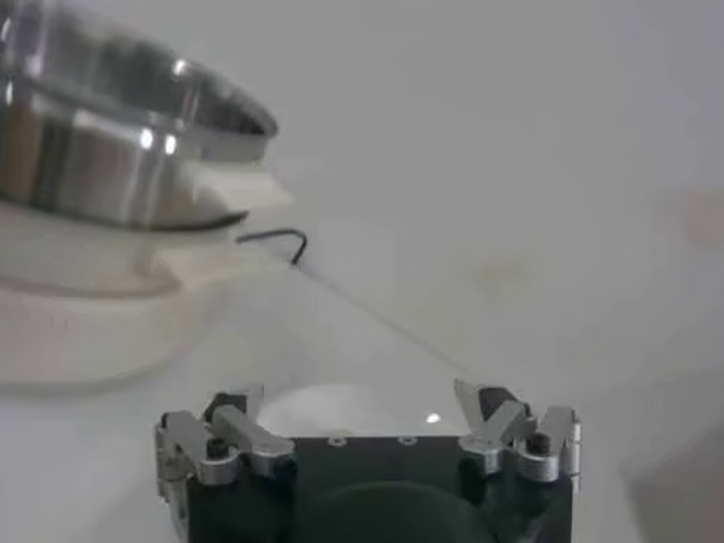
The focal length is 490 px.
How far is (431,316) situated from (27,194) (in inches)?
20.77

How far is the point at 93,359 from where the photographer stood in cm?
34.3

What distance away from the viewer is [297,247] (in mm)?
725

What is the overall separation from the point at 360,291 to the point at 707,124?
1.507ft

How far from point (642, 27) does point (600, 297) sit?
12.24 inches

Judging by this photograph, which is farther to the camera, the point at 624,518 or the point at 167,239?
the point at 624,518

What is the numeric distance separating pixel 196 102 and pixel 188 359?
255 mm

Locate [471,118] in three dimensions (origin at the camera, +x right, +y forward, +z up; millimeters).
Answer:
(138, 629, 194)

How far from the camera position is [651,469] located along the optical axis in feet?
2.12

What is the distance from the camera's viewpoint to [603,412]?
0.65 m

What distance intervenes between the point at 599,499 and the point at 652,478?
0.356 ft

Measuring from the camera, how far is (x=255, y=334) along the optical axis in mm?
528

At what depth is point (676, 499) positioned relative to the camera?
63.3 cm

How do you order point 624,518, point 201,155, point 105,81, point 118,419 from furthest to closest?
point 624,518 > point 105,81 > point 118,419 > point 201,155

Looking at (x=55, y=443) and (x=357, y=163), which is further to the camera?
(x=357, y=163)

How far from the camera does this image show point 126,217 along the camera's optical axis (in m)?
0.29

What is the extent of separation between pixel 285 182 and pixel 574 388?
49.3 centimetres

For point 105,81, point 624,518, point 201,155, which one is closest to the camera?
point 201,155

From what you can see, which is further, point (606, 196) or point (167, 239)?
point (606, 196)

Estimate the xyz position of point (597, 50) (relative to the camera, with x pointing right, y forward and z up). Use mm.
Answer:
(270, 572, 253)

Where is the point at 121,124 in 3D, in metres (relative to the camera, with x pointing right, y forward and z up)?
(-0.133, 0.262, 0.081)

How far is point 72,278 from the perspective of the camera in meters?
0.30

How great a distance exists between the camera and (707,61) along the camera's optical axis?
1.789 feet
